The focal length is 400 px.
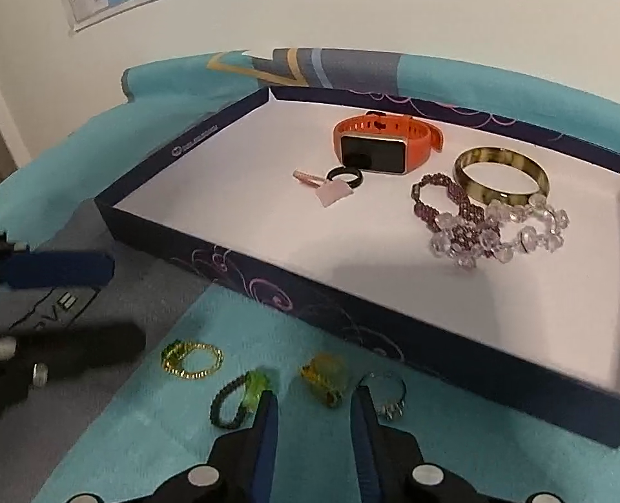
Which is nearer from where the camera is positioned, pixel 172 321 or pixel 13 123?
pixel 172 321

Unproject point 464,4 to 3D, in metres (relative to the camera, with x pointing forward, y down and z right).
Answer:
(0.271, -0.215, 0.128)

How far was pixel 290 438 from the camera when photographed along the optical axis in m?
0.130

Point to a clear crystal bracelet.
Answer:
[509, 236]

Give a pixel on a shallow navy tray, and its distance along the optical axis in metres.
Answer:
[309, 303], 0.154 metres

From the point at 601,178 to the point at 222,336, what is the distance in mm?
252

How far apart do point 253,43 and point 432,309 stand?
38.8 centimetres

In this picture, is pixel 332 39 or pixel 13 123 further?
pixel 13 123

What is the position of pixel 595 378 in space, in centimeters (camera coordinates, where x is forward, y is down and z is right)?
(12.4, 4.7, 11.7)

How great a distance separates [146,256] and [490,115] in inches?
9.39

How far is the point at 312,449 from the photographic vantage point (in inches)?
4.94

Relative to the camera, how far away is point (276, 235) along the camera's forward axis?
8.39 inches

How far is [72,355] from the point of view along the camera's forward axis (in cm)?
10.5

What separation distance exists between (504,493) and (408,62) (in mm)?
331

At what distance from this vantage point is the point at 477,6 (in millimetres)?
265

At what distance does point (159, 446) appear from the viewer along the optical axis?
0.131 meters

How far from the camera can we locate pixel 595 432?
101 mm

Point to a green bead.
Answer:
(240, 399)

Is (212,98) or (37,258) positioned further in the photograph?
(212,98)

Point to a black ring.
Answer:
(347, 177)

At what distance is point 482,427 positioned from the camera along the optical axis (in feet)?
0.396
